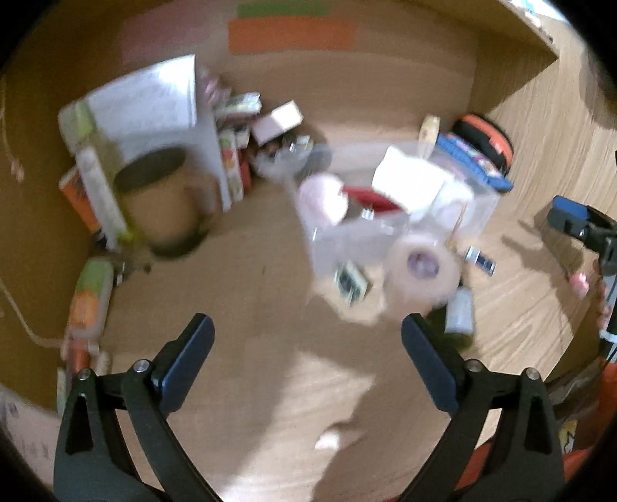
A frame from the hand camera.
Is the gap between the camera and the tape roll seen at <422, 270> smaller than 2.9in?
No
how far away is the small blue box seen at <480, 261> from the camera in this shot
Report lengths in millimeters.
Approximately 249mm
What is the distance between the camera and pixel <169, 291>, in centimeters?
Approximately 23.0cm
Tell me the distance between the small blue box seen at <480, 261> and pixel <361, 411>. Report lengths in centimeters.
Approximately 23.5cm
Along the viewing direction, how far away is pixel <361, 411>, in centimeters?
Approximately 15.4cm
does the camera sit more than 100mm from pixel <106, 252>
Yes
